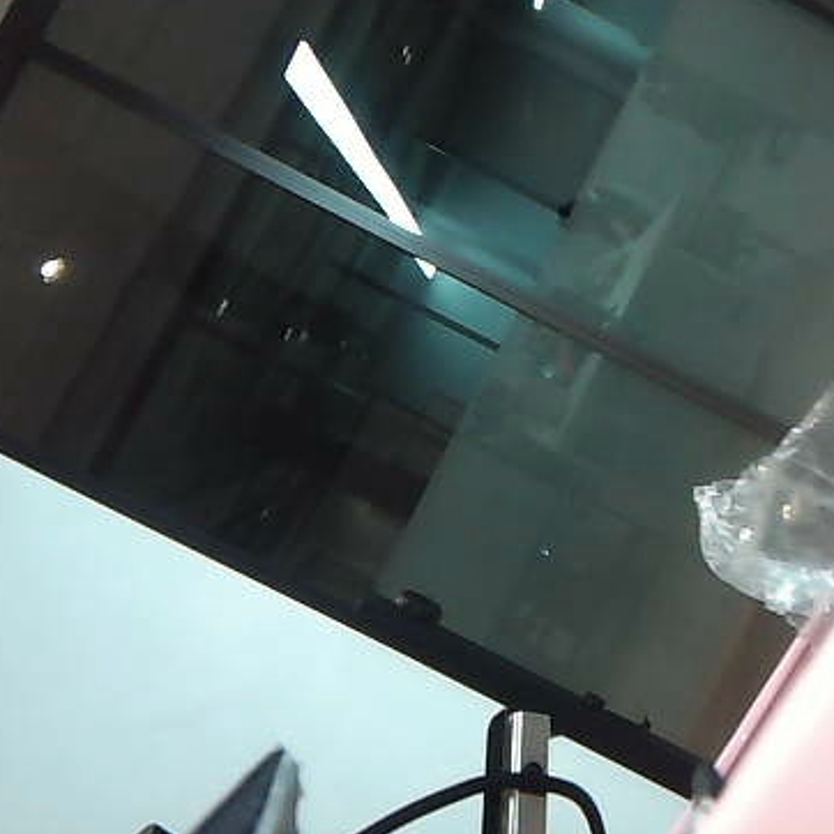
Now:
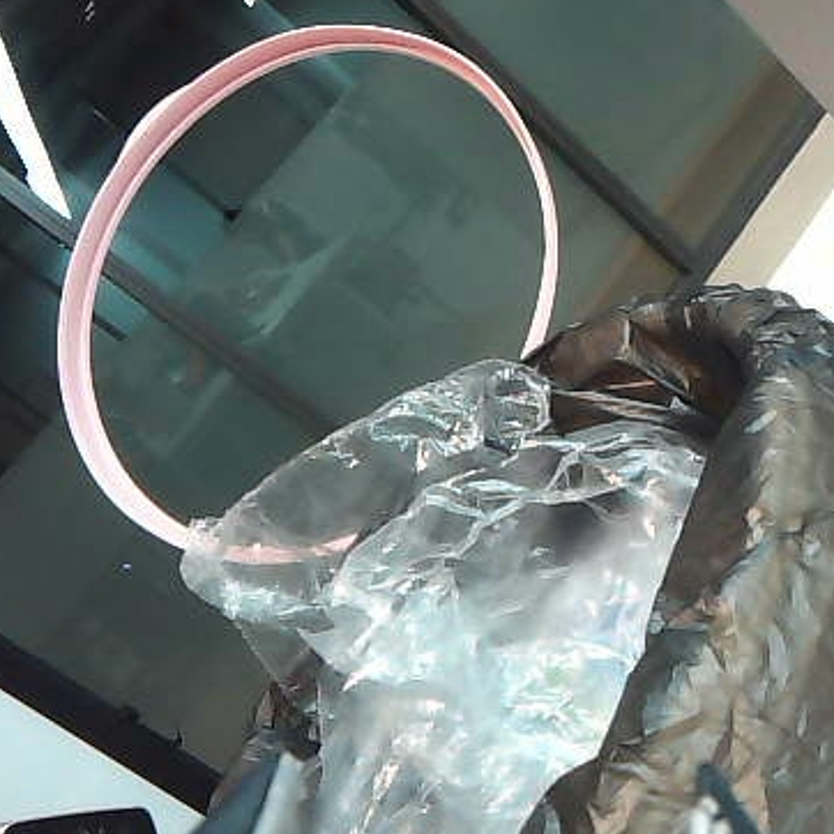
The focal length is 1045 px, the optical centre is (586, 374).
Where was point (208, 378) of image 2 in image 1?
[577, 367]
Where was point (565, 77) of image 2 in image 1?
out of view
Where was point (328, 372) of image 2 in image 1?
[689, 338]
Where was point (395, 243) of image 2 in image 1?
[728, 193]
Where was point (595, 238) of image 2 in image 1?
out of view
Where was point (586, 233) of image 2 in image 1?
out of view
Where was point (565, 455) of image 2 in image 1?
out of view
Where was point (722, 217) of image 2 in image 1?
out of view
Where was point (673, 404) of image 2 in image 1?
out of view
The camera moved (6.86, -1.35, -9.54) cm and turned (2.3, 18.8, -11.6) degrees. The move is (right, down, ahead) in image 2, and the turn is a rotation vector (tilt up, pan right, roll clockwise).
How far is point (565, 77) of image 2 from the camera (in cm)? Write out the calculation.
Match in image 1: out of view, so can't triangulate
Depth by eye ≈ 306.2 cm
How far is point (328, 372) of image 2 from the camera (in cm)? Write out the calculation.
Match in image 1: (689, 338)
Lens distortion: small
With the camera's turn undone = (689, 338) rotated by (-2.3, -18.8, 11.6) degrees = (345, 366)
Parallax in x = 345 − 328 = 17 px
Pixels from centre = 345 − 586 = -241 px
Depth = (focal length × move right − pixels from centre × move ahead) ÷ parallax = (1045 × 6.86 − (-241) × (-9.54)) ÷ 17 = (7168.7 − 2299.14) ÷ 17 = 4869.56 ÷ 17 = 286.4 cm
